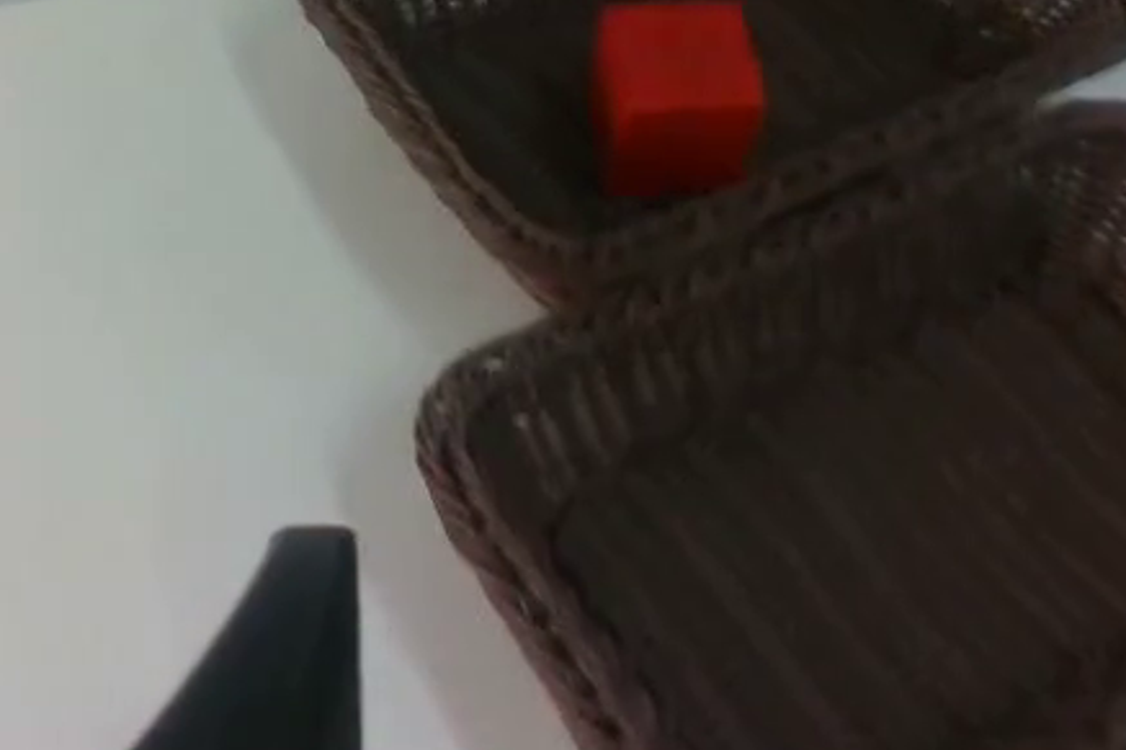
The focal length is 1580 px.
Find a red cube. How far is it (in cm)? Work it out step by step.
Location: (676, 91)
Edges: (594, 102), (763, 95)
Size in the image = √((763 − 594)² + (102 − 95)²) = 169 px
Physical size ≈ 5.8 cm
Depth = focal length × physical size ÷ size in the image = 1580 × 5.8 ÷ 169 = 54.2 cm
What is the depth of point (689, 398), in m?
0.516
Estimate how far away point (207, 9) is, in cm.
66.1
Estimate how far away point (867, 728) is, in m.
0.457
